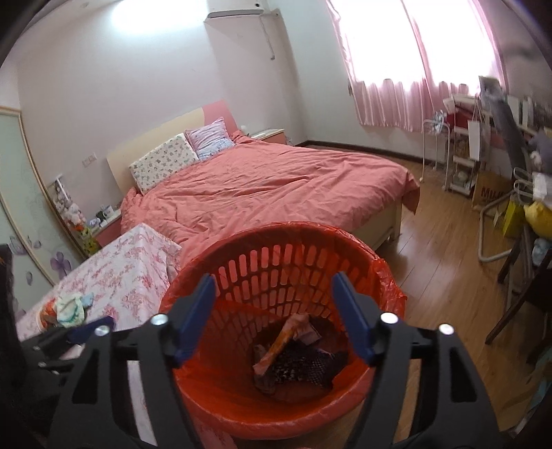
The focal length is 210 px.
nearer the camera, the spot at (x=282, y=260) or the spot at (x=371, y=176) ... The spot at (x=282, y=260)
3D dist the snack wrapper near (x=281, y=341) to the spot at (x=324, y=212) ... 48.0 cm
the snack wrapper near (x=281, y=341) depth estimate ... 34.8 cm
